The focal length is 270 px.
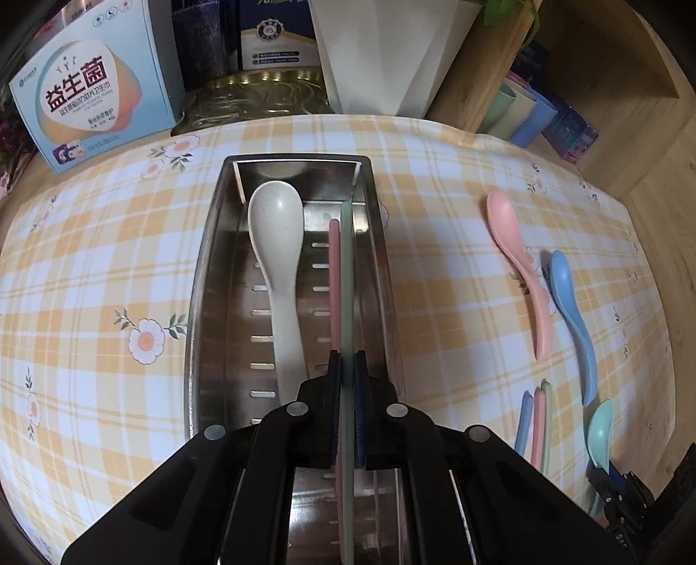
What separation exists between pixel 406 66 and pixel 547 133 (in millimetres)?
475

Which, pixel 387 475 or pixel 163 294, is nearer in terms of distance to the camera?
pixel 387 475

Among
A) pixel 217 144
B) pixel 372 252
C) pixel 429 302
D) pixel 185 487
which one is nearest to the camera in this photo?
pixel 185 487

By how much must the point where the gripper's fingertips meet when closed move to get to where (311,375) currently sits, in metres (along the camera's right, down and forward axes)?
(-0.019, 0.013, 0.012)

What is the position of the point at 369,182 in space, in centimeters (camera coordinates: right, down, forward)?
(1.4, -6.5, 15.4)

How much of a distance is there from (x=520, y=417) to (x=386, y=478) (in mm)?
110

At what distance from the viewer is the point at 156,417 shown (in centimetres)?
11.7

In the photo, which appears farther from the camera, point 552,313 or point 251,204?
point 552,313

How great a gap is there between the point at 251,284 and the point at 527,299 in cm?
21.1

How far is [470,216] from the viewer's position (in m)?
0.210

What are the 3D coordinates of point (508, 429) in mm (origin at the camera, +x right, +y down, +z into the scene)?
(112, 97, 141)

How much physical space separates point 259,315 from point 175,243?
3.43 inches

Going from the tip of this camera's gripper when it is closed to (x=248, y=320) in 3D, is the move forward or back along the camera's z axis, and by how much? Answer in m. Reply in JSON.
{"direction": "forward", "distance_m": 0.019}

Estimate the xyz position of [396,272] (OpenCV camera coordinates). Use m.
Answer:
(0.033, -0.011, 0.177)

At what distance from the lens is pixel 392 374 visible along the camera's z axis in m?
0.111

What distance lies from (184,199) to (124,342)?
0.394ft

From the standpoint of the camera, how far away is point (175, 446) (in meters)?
0.112

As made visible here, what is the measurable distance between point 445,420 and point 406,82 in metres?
0.286

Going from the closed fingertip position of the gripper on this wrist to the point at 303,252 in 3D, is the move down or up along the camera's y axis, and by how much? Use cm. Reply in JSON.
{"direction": "up", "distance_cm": 5.9}

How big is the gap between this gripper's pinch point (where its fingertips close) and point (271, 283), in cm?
5.9

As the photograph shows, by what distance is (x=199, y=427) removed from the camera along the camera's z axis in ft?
0.297

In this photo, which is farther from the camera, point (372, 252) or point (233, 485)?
point (372, 252)

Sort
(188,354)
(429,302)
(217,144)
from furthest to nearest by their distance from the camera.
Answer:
(217,144)
(429,302)
(188,354)

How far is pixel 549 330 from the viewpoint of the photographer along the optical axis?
159 mm

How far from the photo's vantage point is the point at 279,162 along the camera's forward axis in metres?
0.156

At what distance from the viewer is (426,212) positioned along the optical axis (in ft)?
0.667

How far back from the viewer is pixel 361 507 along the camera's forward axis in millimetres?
114
